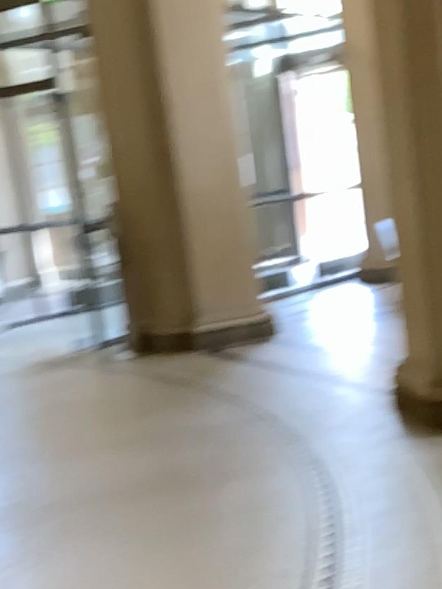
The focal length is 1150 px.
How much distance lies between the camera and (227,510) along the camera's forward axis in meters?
4.92

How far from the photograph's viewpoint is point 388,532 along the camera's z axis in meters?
4.37

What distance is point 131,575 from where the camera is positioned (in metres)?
4.33

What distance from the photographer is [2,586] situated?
441cm
